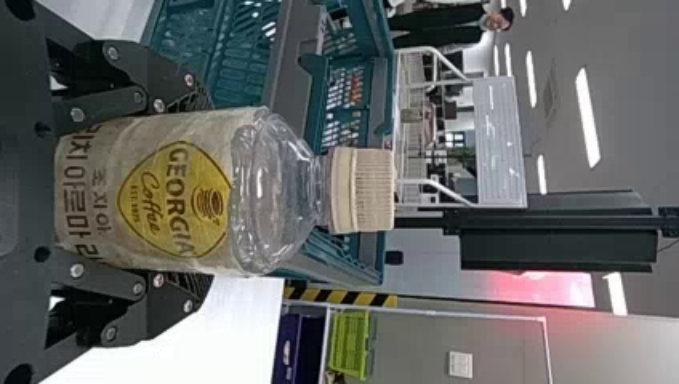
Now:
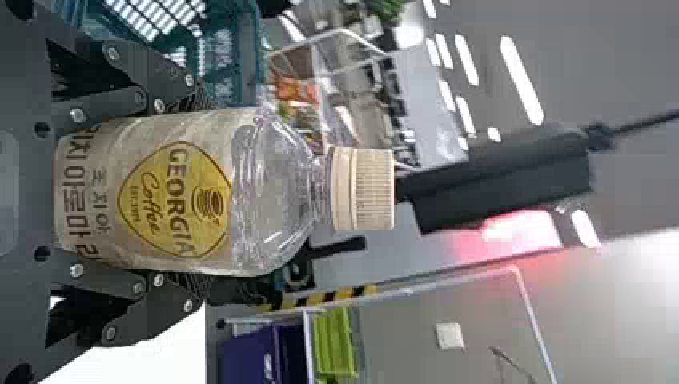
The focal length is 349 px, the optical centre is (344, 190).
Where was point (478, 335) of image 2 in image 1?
[486, 372]
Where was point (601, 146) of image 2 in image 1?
[675, 232]
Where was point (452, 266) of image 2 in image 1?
[481, 299]
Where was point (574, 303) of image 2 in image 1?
[595, 367]
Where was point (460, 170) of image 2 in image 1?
[515, 217]
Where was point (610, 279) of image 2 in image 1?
[640, 354]
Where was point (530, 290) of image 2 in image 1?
[552, 342]
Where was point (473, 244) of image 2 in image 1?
[504, 282]
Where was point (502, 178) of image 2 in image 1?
[558, 235]
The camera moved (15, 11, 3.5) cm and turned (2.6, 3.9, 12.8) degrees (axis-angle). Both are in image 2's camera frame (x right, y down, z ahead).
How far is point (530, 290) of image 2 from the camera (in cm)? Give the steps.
Same point in image 1: (552, 342)
Lens distortion: small
Corrected for the turn = (552, 342) rotated by (-2.6, -3.9, -12.8) degrees = (554, 308)
Shift in x = 554 - 530 = 24 px
Pixels from centre = 554 - 344 = 210 px
Depth = (focal length * move right - pixels from centre * move ahead) / shift = (349 * 15 - 210 * 3.5) / 24 = (5235 - 735) / 24 = 4500 / 24 = 187.5 cm
